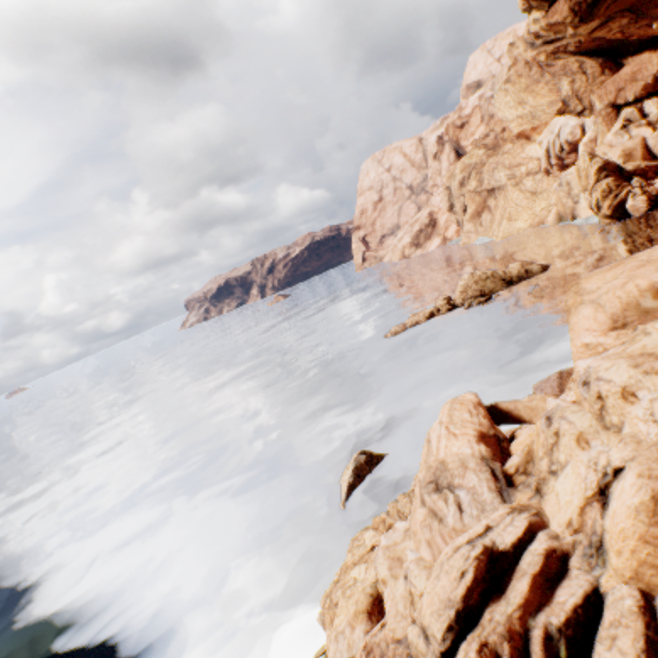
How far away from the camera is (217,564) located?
2510 cm

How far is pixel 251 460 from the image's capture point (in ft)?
119

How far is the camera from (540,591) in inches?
356

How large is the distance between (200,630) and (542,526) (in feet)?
51.6

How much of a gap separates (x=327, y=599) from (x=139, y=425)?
5493cm

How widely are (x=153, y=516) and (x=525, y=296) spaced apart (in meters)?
32.9

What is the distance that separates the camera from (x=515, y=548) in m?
9.71

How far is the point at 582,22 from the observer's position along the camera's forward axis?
33.6m

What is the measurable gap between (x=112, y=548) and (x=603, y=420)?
3048 centimetres

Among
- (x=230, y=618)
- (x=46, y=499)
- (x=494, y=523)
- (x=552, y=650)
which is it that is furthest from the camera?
(x=46, y=499)

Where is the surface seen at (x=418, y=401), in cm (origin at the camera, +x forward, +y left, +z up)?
(3298, -555, -436)

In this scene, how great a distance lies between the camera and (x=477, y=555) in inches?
372

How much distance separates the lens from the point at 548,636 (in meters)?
8.52

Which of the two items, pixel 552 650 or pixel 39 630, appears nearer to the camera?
pixel 552 650

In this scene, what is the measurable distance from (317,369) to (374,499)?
29512 millimetres

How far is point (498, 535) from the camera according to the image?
10.0 meters

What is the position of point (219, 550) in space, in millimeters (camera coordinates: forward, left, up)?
(26289, 5075, -10333)

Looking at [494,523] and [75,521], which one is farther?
[75,521]

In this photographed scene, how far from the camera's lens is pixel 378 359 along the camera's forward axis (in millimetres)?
46926

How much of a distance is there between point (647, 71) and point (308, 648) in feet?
236

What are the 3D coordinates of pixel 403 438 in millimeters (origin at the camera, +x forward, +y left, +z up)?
(28950, -4038, -5786)

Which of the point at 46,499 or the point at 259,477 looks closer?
the point at 259,477

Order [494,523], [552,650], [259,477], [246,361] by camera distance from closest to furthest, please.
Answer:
[552,650] < [494,523] < [259,477] < [246,361]
